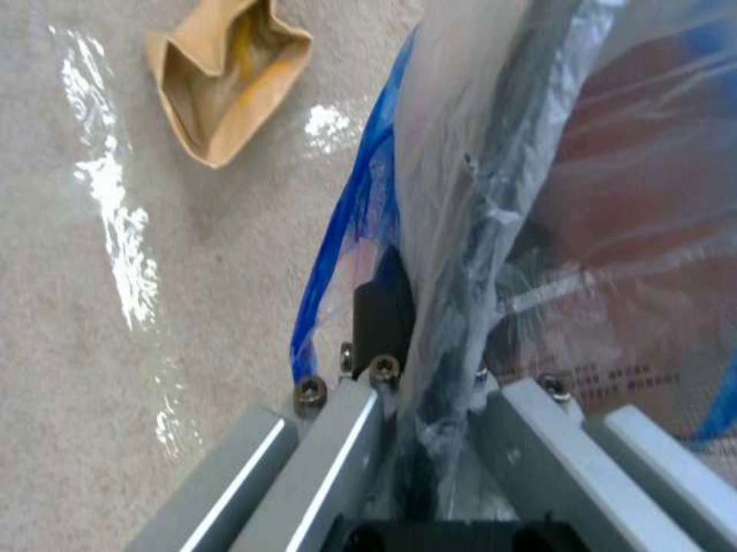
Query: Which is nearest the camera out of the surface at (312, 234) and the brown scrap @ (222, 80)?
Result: brown scrap @ (222, 80)
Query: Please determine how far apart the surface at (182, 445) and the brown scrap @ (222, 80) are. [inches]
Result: 11.9
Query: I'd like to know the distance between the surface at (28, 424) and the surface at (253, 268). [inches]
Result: 9.6
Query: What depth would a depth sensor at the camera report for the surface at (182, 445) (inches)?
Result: 16.4
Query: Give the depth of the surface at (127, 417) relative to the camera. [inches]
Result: 15.6
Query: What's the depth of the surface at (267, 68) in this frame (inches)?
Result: 15.1
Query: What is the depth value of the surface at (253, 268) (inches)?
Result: 17.0
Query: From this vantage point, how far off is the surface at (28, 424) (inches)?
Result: 14.5
